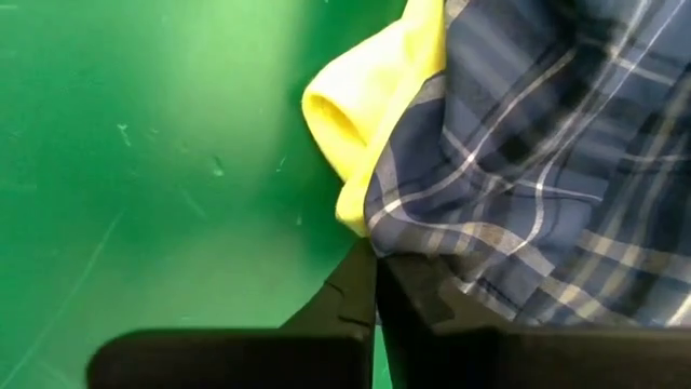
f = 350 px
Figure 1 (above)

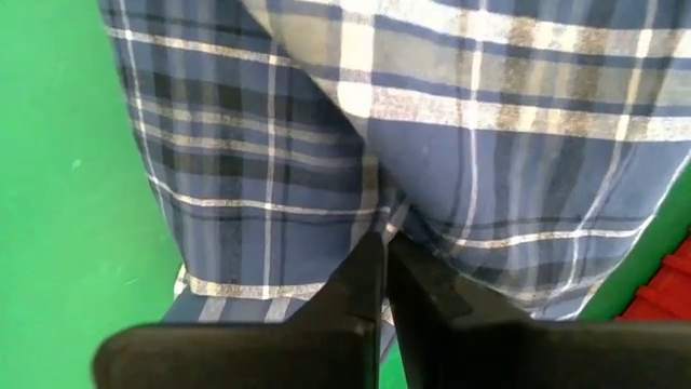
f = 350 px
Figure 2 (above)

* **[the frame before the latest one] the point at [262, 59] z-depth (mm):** 100
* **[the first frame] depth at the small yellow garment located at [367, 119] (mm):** 98
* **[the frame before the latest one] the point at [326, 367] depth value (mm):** 34
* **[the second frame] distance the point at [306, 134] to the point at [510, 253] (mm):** 63
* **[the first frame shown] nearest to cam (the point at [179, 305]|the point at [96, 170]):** point at [96, 170]
